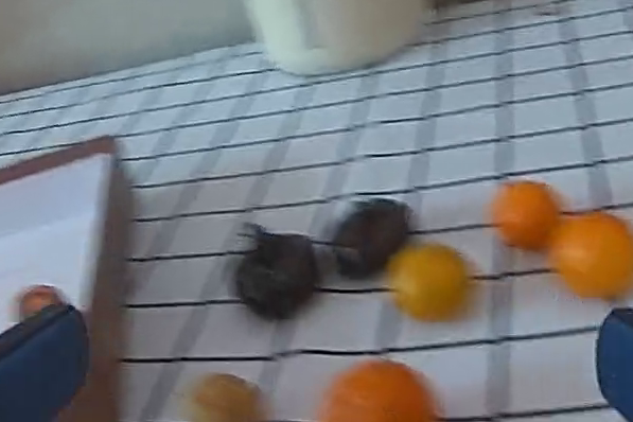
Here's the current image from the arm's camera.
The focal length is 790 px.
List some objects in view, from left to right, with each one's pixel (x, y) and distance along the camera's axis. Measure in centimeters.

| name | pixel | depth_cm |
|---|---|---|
| dark purple fruit | [278, 275] | 33.5 |
| dark purple fruit | [364, 242] | 34.4 |
| orange fruit | [429, 282] | 30.1 |
| orange fruit | [524, 214] | 32.6 |

